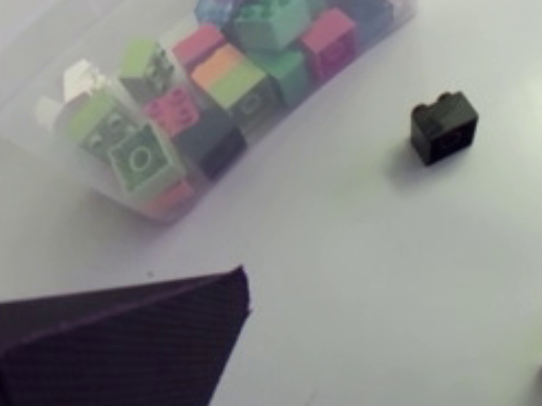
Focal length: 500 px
> Point column 206, row 36 is less than 130 mm from camera, true?
1) No 2) Yes
1) No
> The black brick at column 444, row 127 is less than 100 mm from camera, true?
1) Yes 2) No
2) No
> Point column 14, row 223 is less than 550 mm from camera, true?
1) No 2) Yes
2) Yes
> Point column 324, row 90 is less than 700 mm from camera, true?
1) No 2) Yes
2) Yes
